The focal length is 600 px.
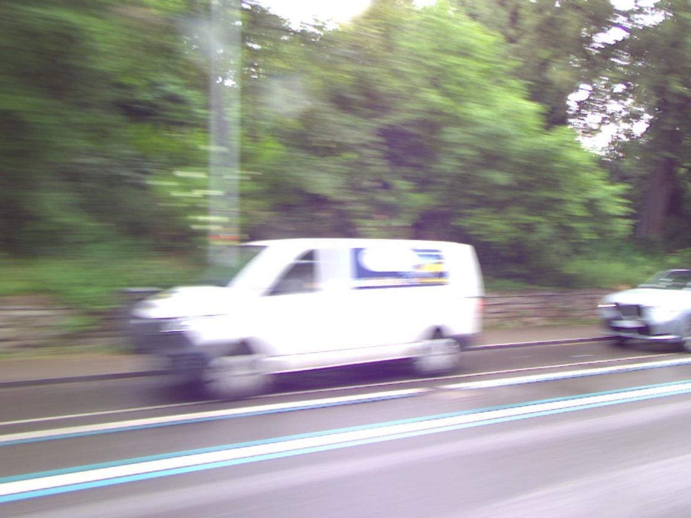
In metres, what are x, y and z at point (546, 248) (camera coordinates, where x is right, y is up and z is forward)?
(6.04, 0.29, 17.46)

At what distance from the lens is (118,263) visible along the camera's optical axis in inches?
432

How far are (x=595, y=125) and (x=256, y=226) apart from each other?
11269 millimetres

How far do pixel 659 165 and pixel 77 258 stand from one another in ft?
62.1

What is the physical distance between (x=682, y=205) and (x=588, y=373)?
2575 centimetres

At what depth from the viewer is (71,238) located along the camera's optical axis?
11.1 m

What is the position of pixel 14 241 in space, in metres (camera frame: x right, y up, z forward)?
(-6.16, 0.31, 11.71)

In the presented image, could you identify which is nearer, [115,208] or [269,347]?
[269,347]

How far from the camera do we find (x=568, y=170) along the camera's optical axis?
1386 centimetres

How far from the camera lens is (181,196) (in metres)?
11.0

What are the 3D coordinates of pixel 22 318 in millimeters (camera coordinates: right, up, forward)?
(-5180, -926, 10084)

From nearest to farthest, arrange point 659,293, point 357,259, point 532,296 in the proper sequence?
point 357,259
point 659,293
point 532,296

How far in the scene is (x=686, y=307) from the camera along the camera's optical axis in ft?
37.4

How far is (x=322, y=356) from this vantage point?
787 centimetres

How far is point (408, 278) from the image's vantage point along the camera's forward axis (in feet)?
28.3

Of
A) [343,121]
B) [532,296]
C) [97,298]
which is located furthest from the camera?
[532,296]

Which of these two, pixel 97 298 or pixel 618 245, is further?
pixel 618 245

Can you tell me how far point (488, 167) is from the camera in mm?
13563

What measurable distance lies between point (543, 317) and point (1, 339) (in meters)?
11.7

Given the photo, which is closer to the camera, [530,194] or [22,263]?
[22,263]

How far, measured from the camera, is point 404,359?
32.0ft

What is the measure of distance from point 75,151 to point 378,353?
38.1 feet

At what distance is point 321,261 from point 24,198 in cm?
802
